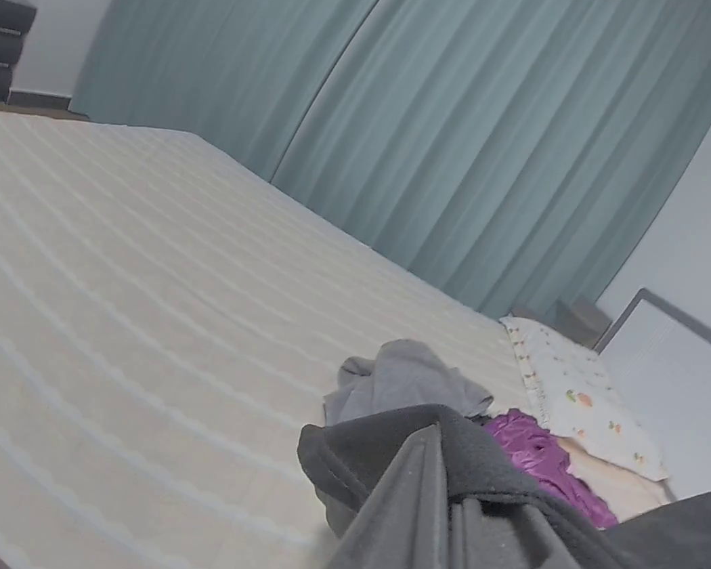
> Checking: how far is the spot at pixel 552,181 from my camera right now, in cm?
136.7 cm
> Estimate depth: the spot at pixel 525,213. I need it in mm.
1441 mm
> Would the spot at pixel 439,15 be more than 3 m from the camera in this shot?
nope
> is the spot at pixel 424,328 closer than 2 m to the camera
yep
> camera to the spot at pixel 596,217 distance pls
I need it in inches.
53.9 in
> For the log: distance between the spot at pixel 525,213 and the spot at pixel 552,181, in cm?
19.2 cm
